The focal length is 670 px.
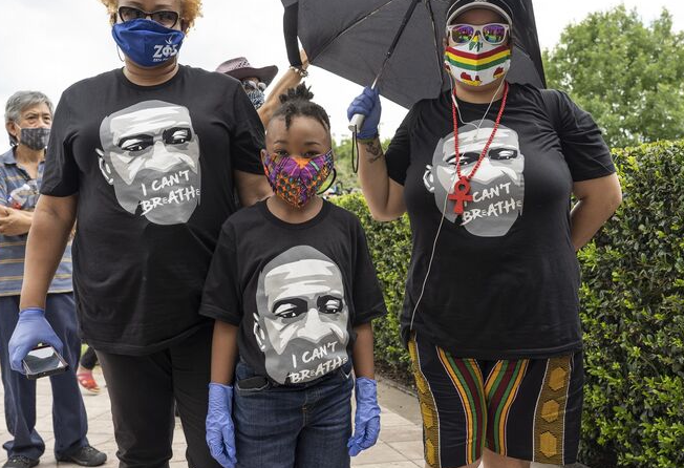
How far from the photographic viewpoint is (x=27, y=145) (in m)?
4.14

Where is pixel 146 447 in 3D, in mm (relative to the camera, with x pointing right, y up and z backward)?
(-644, -702, -2251)

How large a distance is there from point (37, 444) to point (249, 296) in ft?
8.94

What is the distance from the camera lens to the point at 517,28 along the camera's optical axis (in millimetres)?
2324

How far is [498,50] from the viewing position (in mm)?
2226

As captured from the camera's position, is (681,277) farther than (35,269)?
Yes

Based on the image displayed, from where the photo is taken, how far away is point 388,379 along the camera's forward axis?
6.77m

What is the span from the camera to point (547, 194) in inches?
83.1

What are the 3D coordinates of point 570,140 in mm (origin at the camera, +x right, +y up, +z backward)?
(768, 316, -2247)

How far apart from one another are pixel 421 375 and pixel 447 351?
0.15 m

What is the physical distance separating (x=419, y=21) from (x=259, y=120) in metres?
0.76

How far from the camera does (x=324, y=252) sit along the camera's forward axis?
6.91 feet

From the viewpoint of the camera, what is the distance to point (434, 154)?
7.30ft

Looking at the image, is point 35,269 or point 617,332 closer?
point 35,269

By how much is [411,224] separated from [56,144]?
1.22 meters

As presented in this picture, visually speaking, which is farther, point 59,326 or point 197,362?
point 59,326

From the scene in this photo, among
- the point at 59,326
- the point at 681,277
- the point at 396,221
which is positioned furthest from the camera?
the point at 396,221

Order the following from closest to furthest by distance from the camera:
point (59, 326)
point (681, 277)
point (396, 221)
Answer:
1. point (681, 277)
2. point (59, 326)
3. point (396, 221)

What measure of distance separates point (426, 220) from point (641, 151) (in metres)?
1.75

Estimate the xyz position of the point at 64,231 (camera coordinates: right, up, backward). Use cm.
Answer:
(-96, 1, -235)

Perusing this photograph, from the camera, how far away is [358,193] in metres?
7.24

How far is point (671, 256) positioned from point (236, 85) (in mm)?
2170

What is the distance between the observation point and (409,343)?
7.77ft
